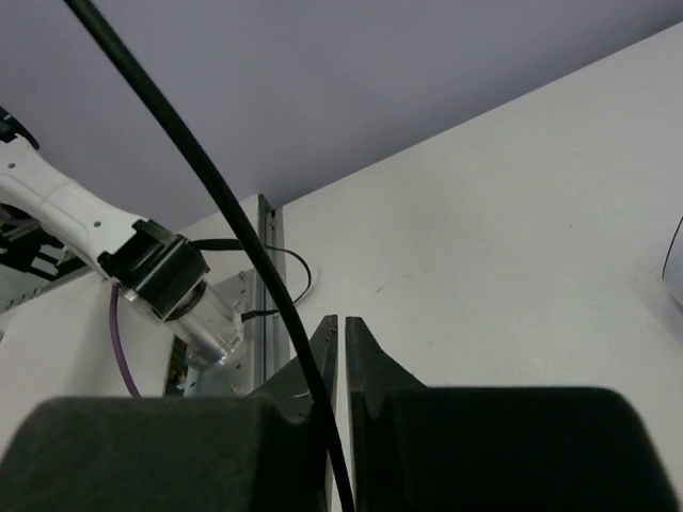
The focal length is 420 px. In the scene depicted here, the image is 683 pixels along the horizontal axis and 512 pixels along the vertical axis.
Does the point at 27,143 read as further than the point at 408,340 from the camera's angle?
Yes

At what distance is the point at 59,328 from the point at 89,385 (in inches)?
8.04

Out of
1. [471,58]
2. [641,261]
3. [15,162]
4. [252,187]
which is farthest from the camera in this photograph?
[252,187]

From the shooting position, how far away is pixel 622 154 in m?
0.46

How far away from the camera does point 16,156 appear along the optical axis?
42.5cm

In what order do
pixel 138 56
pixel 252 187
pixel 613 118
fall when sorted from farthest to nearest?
pixel 252 187
pixel 138 56
pixel 613 118

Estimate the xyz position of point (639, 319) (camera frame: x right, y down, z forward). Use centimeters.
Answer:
(23.4, 4.8, 33.2)

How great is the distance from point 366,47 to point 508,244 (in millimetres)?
354

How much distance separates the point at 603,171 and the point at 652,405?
0.883 ft

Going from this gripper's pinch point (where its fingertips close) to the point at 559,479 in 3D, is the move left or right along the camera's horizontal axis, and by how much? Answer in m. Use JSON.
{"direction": "right", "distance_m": 0.017}

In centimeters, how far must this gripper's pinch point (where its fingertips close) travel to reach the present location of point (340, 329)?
31.1

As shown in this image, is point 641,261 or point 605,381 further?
point 641,261

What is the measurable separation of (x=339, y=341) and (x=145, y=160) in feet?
1.48

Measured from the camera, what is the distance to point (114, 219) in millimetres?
412

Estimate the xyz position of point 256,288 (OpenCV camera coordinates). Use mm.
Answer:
(-116, 38, 541)

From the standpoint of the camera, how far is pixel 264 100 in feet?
2.04

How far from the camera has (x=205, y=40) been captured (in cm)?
56.0

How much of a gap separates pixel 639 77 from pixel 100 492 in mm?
698

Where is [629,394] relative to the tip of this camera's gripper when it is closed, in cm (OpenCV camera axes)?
(20.5, 7.4, 15.0)

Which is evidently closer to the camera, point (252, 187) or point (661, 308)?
point (661, 308)

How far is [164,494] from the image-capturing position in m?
0.03

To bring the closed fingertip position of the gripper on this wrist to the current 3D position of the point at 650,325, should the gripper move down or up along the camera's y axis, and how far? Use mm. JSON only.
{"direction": "down", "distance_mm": 29}

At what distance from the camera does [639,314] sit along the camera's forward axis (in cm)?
33.5

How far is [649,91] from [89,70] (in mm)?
732

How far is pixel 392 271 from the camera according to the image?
48.2cm

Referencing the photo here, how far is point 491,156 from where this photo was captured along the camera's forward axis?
553 mm

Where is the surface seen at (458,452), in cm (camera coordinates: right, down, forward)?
(0.8, 1.4, 3.1)
